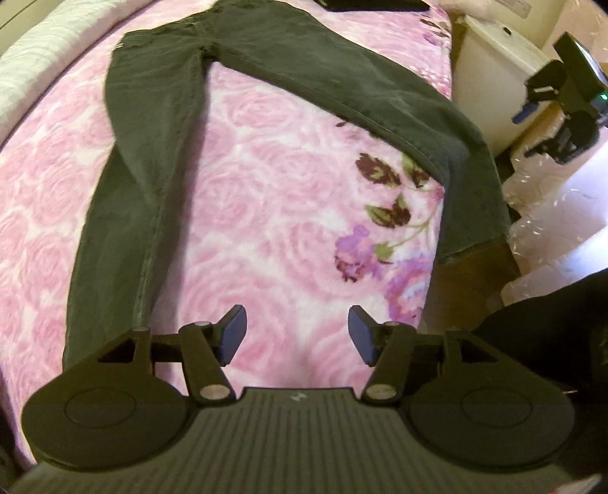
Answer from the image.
Q1. Report the depth value at pixel (273, 220).
A1. Roughly 28.9cm

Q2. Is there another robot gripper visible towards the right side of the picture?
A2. Yes, a second dark gripper can be seen at the upper right.

Q3. Checking: how far is the pink floral blanket at (273, 181) from my camera right now?
A3. Roughly 30.8cm

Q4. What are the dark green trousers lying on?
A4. The trousers are lying on a pink floral blanket.

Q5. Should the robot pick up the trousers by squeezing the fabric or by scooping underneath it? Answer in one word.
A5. Squeezing

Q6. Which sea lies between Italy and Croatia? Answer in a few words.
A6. The Adriatic Sea

Q7. Pixel (402, 194) nearer to the lens than the white bin at (490, 69)?
A7. Yes

Q8. In the actual world, pixel (402, 194) is how far from pixel (186, 179)?
A8. Roughly 24.9cm

